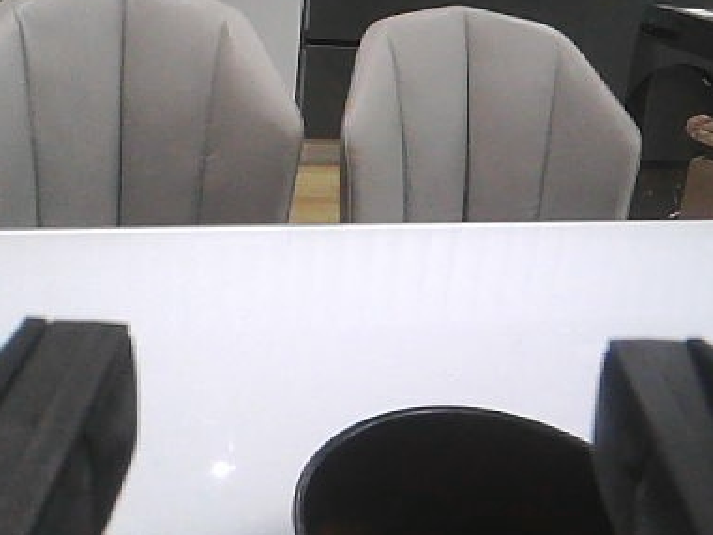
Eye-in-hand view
Could you estimate how far the surface at column 438, row 83 is from the camera? A rough figure will do. Write numbers in words.
one hundred thirty-nine centimetres
camera to the surface at column 314, row 425 distance pls
A rough figure will do. Write numbers in words.
sixty-two centimetres
Am I right that the surface at column 250, row 487 is closer to the camera than the surface at column 515, row 305, or not? Reply YES or NO.
YES
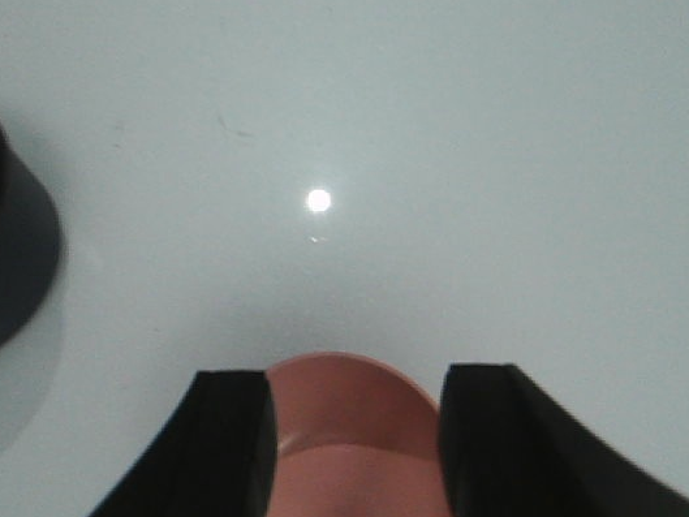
Could you estimate how far the surface at column 517, row 236 is from the camera? A rough figure will do. Write numbers in words.
forty-three centimetres
camera to the surface at column 573, row 138 distance pls
A rough figure will do. Write numbers in words.
forty-six centimetres
Am I right that the surface at column 455, row 443 is closer to the camera than the surface at column 85, row 232, or not? Reply YES or NO.
YES
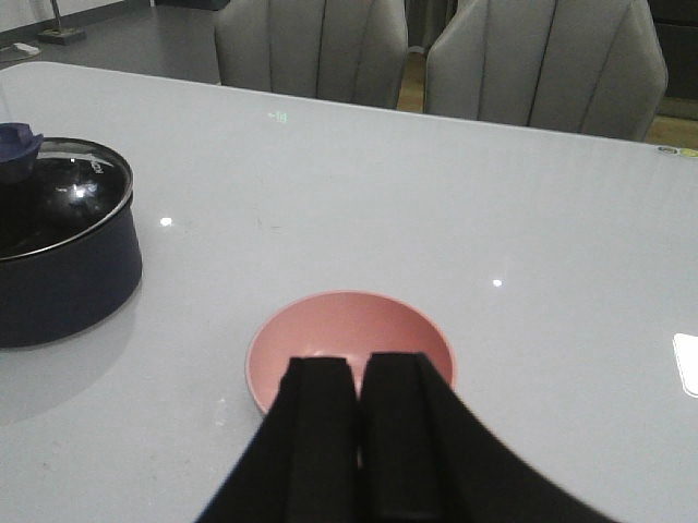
Could you estimate how far the surface at column 208, row 301 is from the camera? A rough figure will do. Write numbers in words.
forty-eight centimetres
camera to the surface at column 388, row 106 distance pls
A rough figure will do. Write numbers in words.
one hundred twenty-four centimetres
Am I right that the surface at column 374, row 414 is closer to the camera than the surface at column 378, row 314, or not? Reply YES or NO.
YES
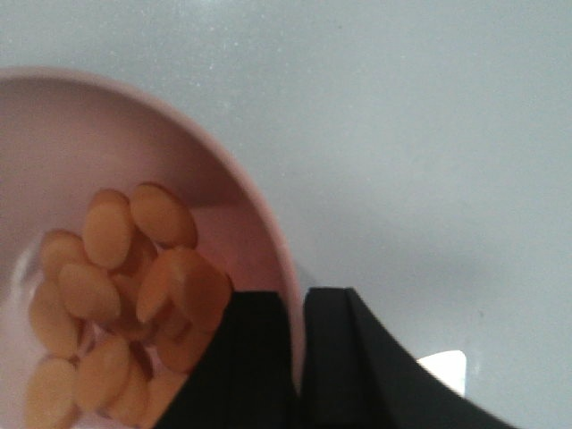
Could you estimate how far the surface at column 567, row 279 is from the camera? A rough figure will do. Write numbers in words.
fifteen centimetres
camera to the surface at column 353, row 51 distance pls
A rough figure will do. Write numbers in words.
sixteen centimetres
Am I right that the surface at column 31, row 38 is closer to the camera than the surface at column 248, row 385, or not? Reply YES or NO.
NO
